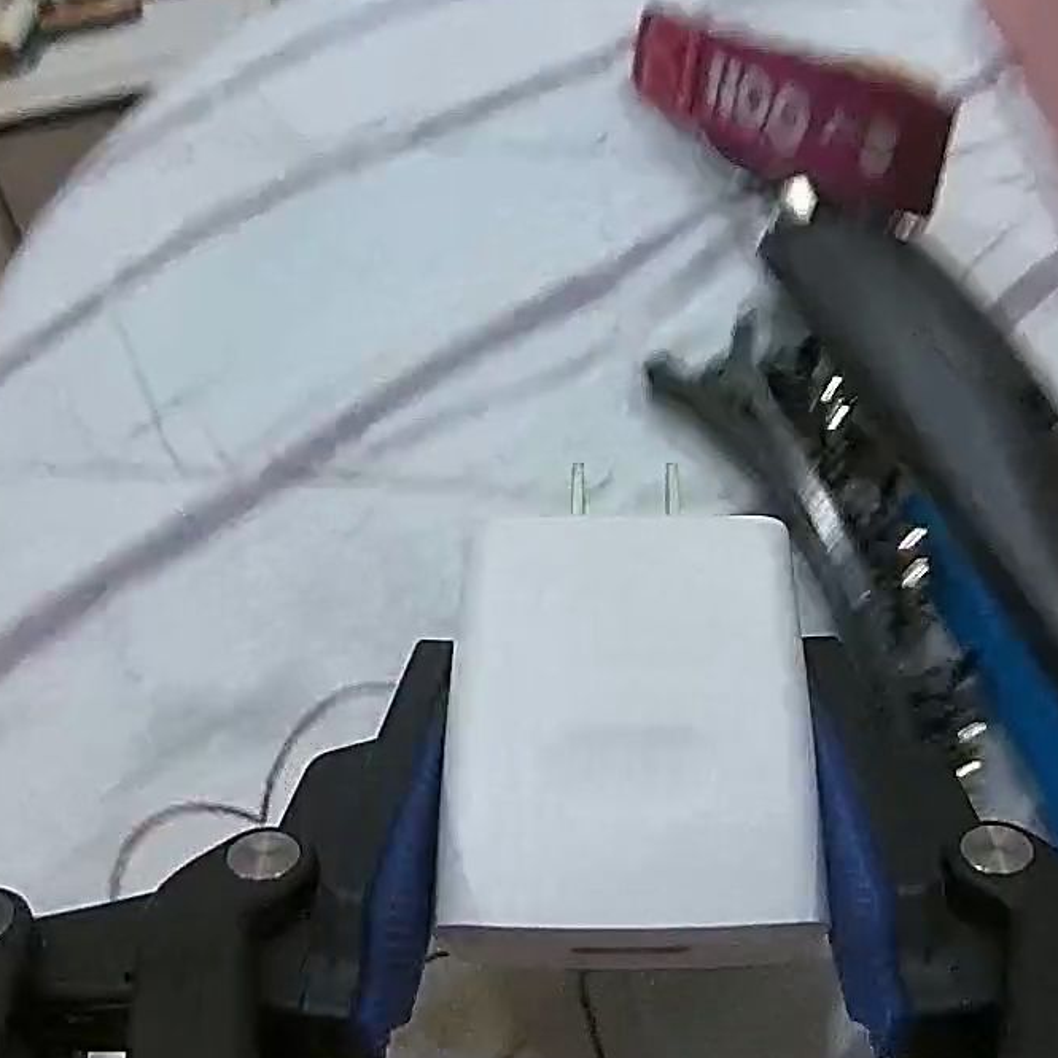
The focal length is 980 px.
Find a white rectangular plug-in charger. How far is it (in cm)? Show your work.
Pixel: (627, 739)
Opposite edges: (445, 744), (811, 737)
Size in pixels = sqrt((811 - 445)**2 + (744 - 737)**2) = 366 px
Physical size ~ 3.9 cm
Distance from the camera = focal length * physical size / size in pixels = 980 * 3.9 / 366 = 10.4 cm
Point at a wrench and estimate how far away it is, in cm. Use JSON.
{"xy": [723, 388], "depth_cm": 17.0}
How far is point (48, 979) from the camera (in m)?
0.062
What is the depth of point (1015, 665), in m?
0.128
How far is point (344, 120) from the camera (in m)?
0.235
